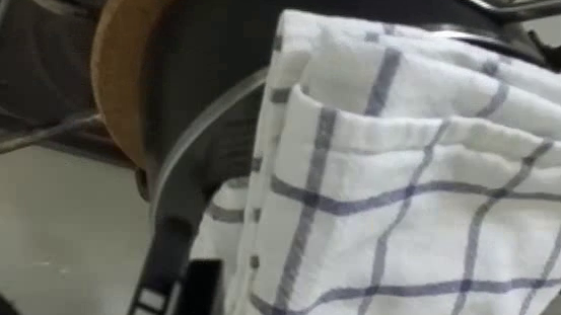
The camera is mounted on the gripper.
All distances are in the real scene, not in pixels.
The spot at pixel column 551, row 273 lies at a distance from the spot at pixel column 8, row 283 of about 356 millimetres.
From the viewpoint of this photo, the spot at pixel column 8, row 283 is 484 millimetres away.
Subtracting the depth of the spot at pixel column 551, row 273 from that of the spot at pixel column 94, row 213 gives 210 millimetres.
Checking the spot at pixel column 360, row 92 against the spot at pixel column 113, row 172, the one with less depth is the spot at pixel column 360, row 92.
